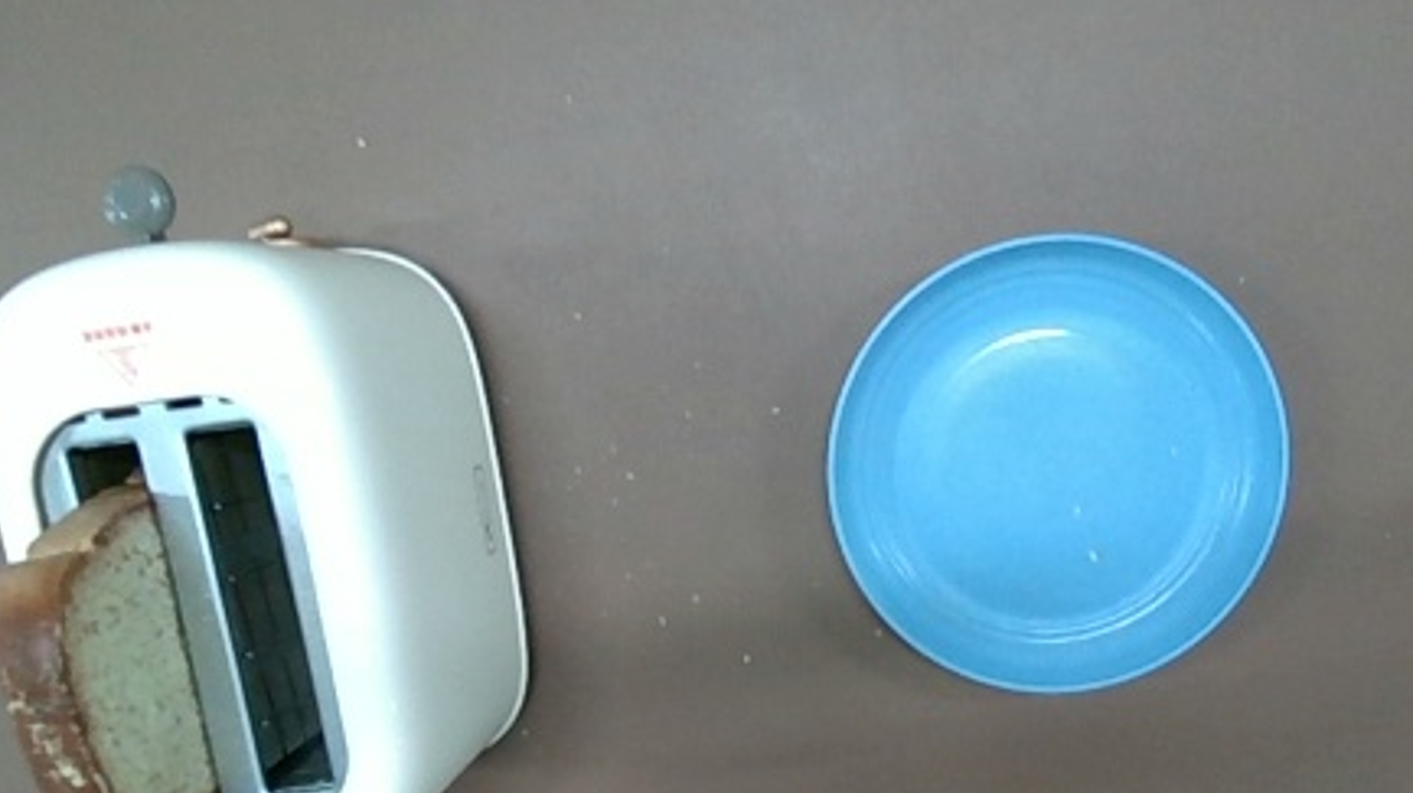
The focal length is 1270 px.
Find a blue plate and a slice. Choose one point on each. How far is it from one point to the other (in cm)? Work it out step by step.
Blue plate: at (1058, 425), depth ≈ 56.0 cm
Slice: at (96, 677), depth ≈ 37.8 cm
Gap in the image plane ≈ 33.9 cm
Depth gap = 56.0 − 37.8 = 18.2 cm
Distance = √(gap in the image plane² + depth gap²) = √(33.9² + 18.2²) = 38.5 cm
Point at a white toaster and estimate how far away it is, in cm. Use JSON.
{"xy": [292, 386], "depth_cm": 41.4}
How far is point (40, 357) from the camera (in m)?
0.411
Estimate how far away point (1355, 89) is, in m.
0.535
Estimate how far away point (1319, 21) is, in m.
0.530
